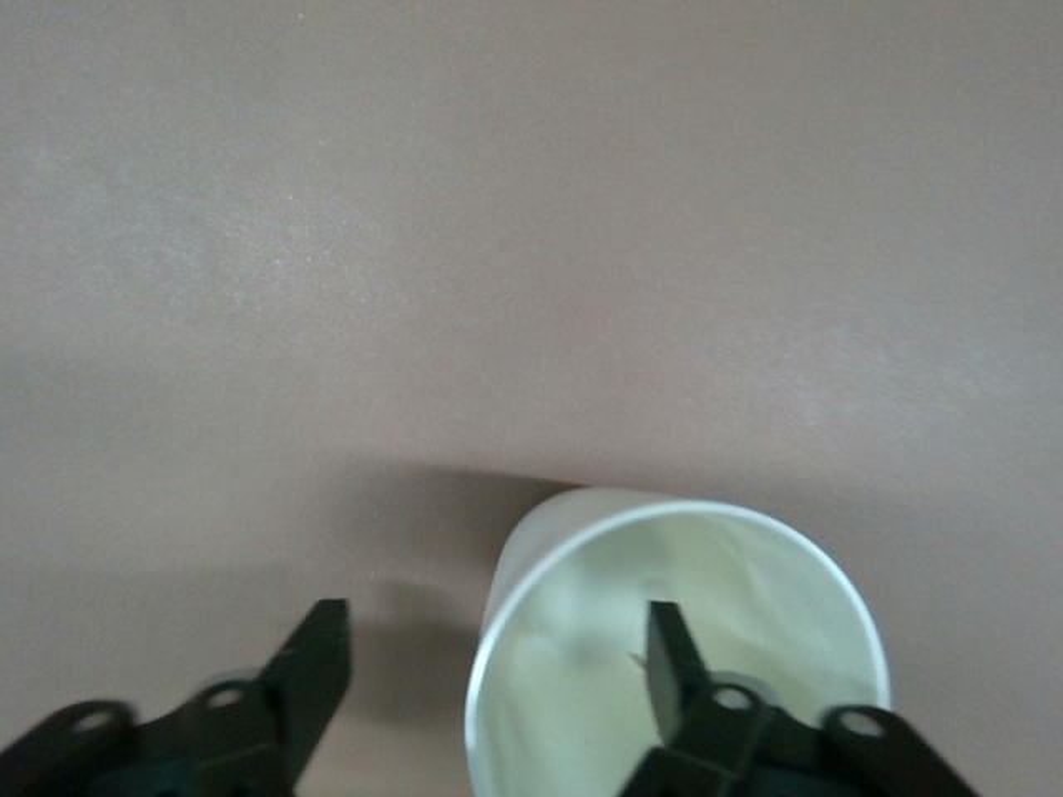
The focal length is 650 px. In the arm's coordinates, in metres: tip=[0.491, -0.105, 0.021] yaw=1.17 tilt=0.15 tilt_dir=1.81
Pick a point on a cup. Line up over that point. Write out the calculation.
Cup: at (582, 664)
Going straight down, the gripper lands at: (492, 618)
Error right in the image ≈ 0.026 m
Error up in the image ≈ -0.014 m
Image right, in the arm's axes = (cos(yaw), sin(yaw)) = (cos(1.17), sin(1.17)) = (0.390, 0.921)
Image up, in the arm's axes = (-sin(yaw), cos(yaw)) = (-0.921, 0.390)
Move = error right * image right + error up * image up = 0.026 * (0.390, 0.921) + (-0.014) * (-0.921, 0.390) = (0.023, 0.018) m
New position = tip + move = (0.491, -0.105) + (0.023, 0.018) = (0.514, -0.087) m
Length of the move = sqrt(0.023^2 + 0.018^2) = 0.029 m
Lined up to begin with (within 0.02 m)? 0.029 >= 0.02, so no
